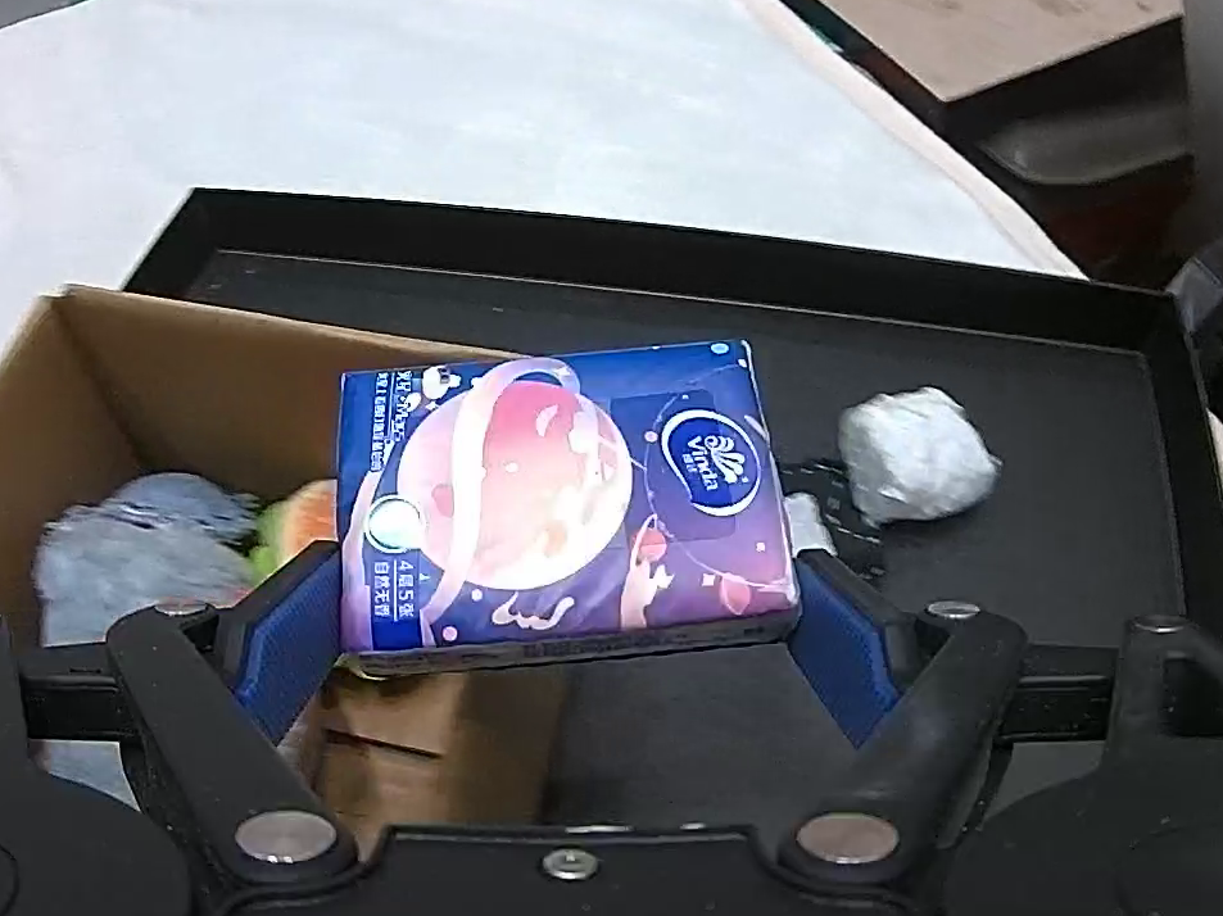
the shallow black tray at x=1104, y=525 vs the box at x=569, y=507 nearer: the box
true width of the box at x=569, y=507: 6.5 cm
the shallow black tray at x=1104, y=525 ↔ the box at x=569, y=507 distance: 23.5 cm
